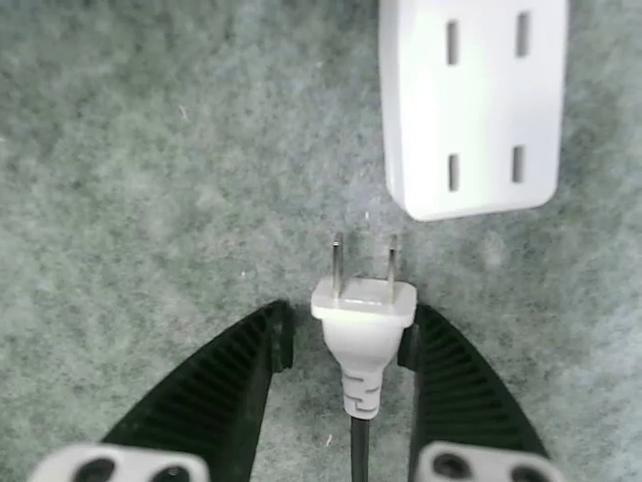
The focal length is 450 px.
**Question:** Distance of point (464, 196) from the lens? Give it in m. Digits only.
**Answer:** 0.090

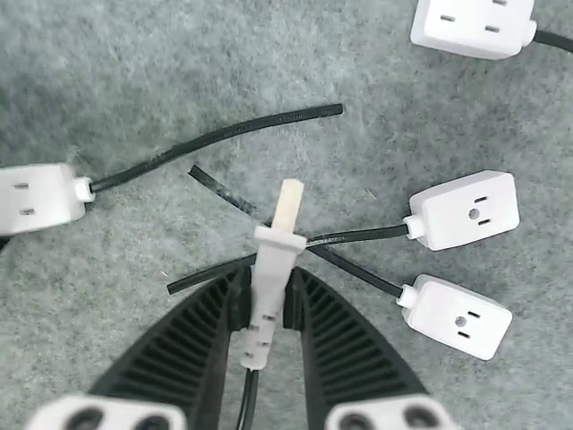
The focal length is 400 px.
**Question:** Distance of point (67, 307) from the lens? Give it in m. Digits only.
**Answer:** 0.217

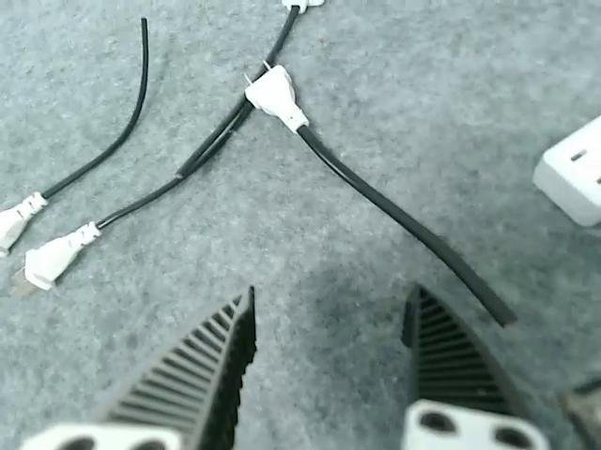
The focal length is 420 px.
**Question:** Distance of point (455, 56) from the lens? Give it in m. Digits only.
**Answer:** 0.182

